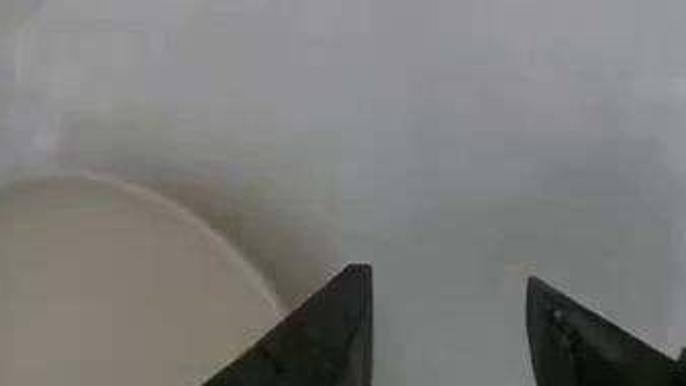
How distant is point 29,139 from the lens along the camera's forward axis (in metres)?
0.29

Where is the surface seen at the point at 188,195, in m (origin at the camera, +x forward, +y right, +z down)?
(0.266, -0.061, 0.001)

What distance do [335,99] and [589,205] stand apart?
0.316 ft

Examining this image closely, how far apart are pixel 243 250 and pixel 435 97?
0.09 m

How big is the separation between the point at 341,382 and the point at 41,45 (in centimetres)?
26.5

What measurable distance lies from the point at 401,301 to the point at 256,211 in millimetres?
65

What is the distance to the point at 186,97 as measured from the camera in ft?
0.87

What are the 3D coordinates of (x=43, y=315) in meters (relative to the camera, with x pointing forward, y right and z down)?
(0.291, -0.128, 0.052)

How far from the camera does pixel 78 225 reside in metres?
0.28

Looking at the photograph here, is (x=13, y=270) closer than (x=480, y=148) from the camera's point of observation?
No

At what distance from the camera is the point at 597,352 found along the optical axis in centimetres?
7.6

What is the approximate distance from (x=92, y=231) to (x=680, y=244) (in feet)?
0.73

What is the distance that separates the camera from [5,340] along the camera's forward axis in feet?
0.97

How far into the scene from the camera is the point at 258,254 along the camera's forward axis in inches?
10.08

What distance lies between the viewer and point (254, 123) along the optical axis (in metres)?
0.26

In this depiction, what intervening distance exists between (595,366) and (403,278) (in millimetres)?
160

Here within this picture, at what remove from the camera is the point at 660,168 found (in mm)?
205

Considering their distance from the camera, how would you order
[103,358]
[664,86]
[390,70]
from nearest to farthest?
[664,86]
[390,70]
[103,358]

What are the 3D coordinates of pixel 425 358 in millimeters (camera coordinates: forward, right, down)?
(234, 29, 58)

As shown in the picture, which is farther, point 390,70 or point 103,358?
point 103,358

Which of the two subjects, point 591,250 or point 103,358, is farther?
point 103,358

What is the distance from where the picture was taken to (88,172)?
28.2 centimetres

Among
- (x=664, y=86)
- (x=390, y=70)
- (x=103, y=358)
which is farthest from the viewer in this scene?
(x=103, y=358)
